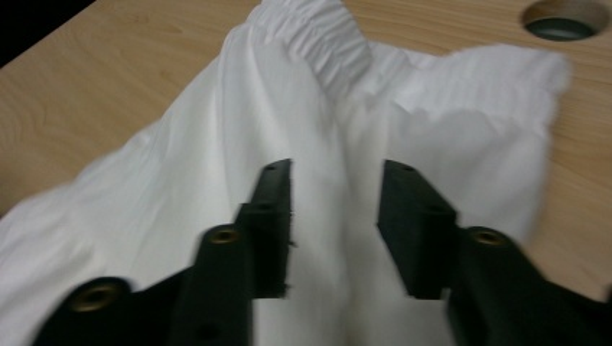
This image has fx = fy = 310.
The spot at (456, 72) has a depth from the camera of 203 mm.
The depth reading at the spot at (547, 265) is 133 mm.
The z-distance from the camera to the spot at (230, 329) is 50 mm.
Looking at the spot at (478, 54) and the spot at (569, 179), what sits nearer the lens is the spot at (569, 179).
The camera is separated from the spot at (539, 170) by 155 mm.
